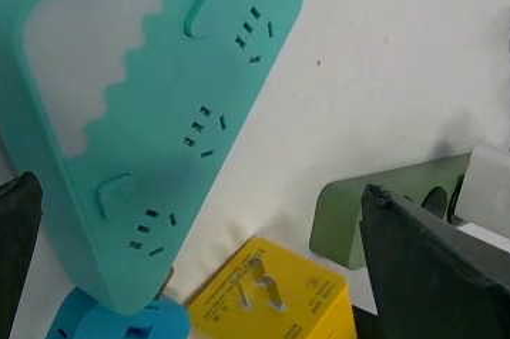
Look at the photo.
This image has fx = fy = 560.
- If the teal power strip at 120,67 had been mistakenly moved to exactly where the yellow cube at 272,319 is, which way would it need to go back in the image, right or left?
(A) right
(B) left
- (B) left
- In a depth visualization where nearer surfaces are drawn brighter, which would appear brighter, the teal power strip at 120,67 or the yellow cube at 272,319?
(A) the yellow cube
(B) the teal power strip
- (B) the teal power strip
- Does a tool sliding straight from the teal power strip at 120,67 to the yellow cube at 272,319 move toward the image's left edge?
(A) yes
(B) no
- (B) no
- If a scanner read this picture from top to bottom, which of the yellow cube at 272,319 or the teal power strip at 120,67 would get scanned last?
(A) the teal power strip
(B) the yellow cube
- (B) the yellow cube
